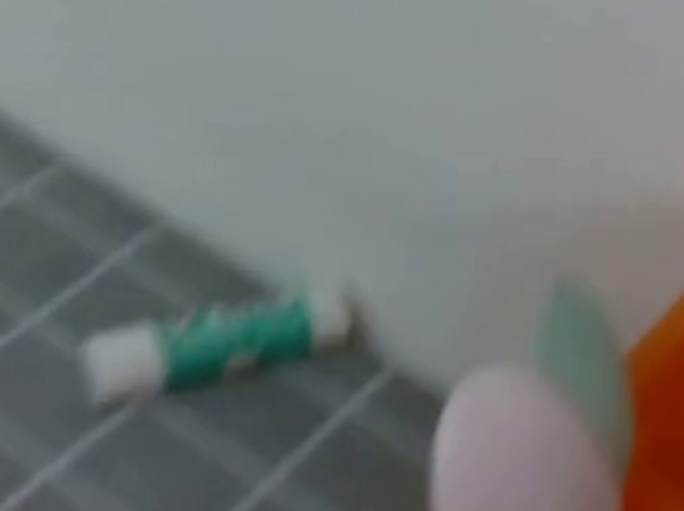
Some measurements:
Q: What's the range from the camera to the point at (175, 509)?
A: 33.9cm
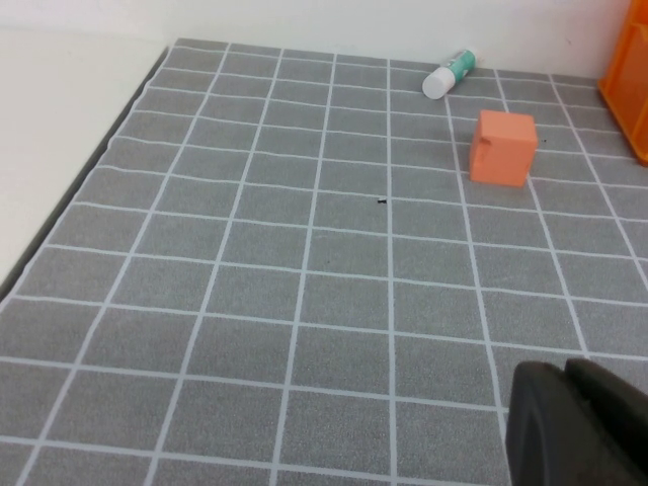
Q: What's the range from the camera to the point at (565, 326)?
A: 33.4cm
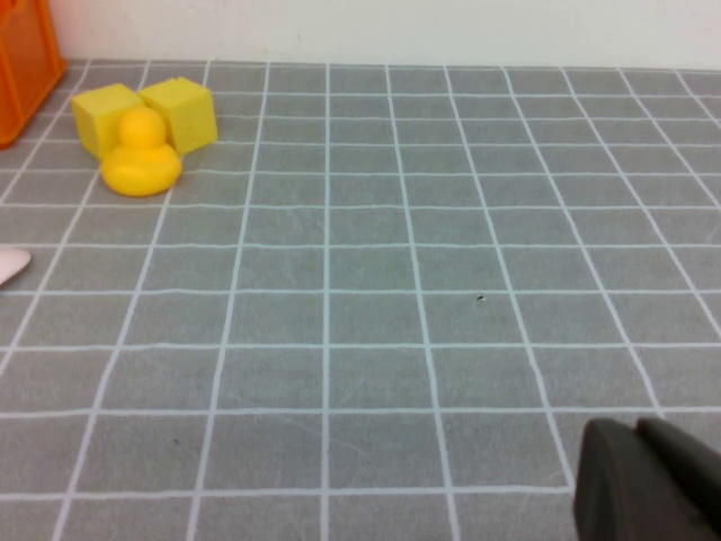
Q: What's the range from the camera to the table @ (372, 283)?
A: 36.8cm
